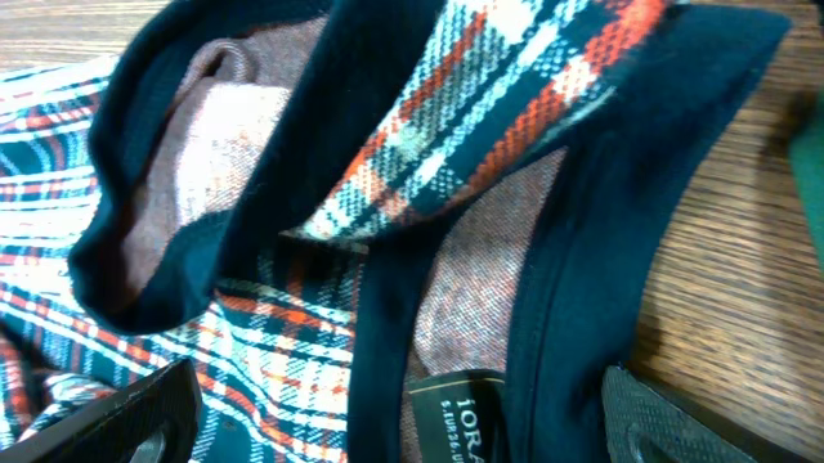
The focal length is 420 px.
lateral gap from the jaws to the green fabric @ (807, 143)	right: 8.1 centimeters
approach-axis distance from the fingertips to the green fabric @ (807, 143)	1.2 centimeters
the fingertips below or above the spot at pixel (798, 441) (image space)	above
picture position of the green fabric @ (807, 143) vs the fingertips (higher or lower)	higher
